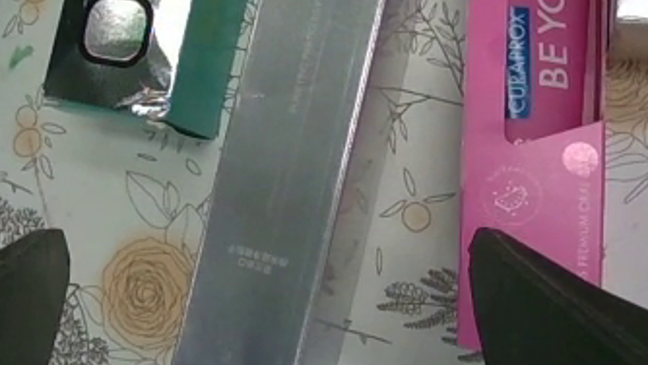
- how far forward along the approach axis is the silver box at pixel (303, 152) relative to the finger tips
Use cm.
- 5.5 centimetres
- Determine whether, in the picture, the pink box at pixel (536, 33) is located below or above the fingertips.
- above
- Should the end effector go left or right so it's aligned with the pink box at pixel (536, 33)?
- right
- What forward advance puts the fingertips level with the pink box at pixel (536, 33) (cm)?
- 8.0 centimetres
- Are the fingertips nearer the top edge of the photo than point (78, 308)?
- yes
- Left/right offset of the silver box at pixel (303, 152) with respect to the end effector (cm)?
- right: 1.0 centimetres
